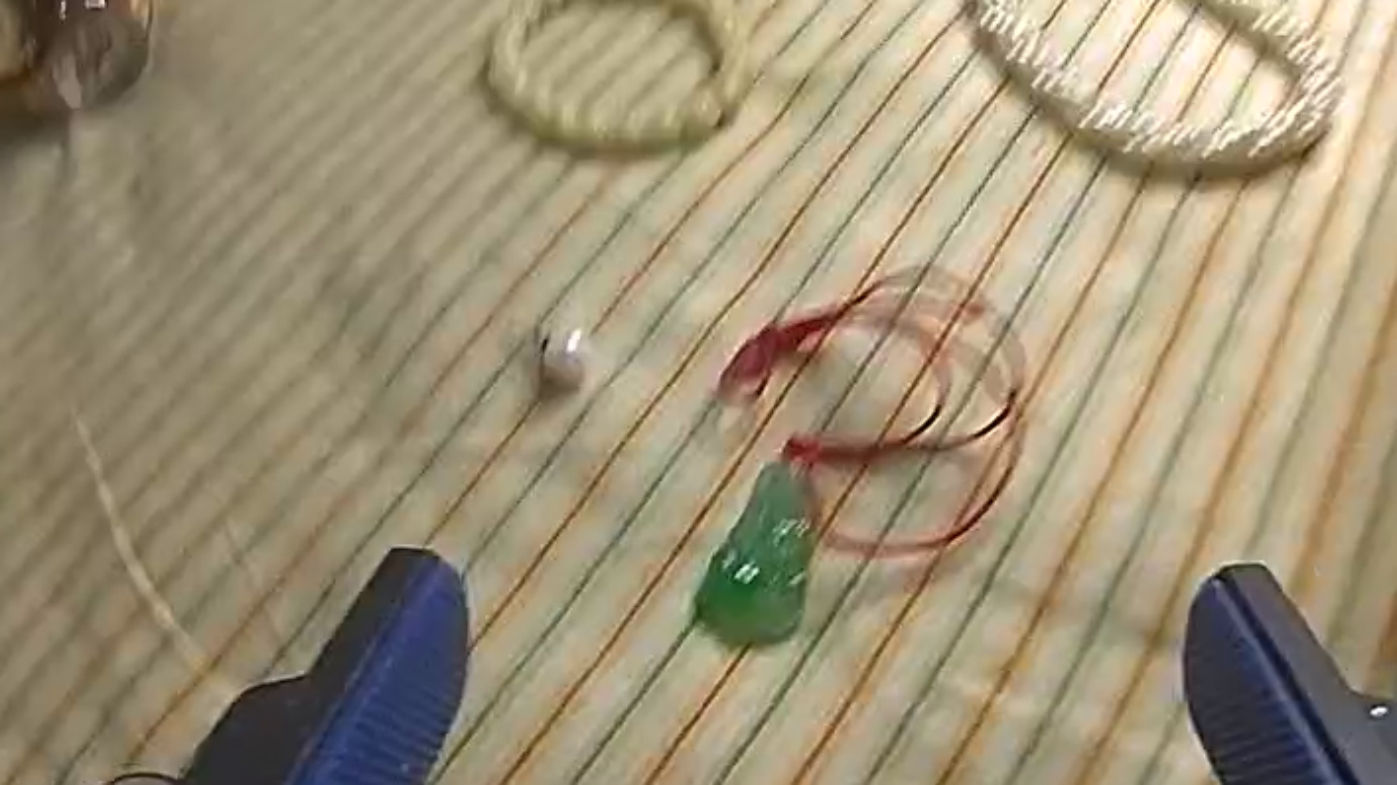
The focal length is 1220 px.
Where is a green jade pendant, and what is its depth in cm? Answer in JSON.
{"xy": [748, 602], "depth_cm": 19.0}
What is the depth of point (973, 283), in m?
0.23
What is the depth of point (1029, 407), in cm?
20.9
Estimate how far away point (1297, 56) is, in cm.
25.6
